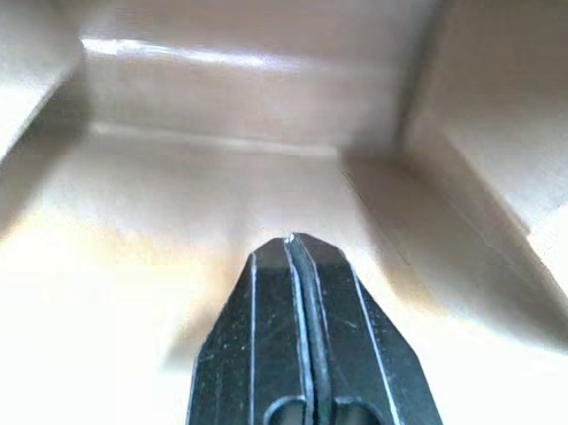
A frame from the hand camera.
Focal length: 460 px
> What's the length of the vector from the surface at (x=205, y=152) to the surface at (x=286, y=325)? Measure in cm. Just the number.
12.2
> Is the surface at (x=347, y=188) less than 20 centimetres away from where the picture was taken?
Yes
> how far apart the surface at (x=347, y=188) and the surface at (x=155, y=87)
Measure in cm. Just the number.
8.2
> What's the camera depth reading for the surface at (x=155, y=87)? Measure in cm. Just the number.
16.8
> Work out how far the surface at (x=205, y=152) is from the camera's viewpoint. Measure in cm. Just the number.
17.7
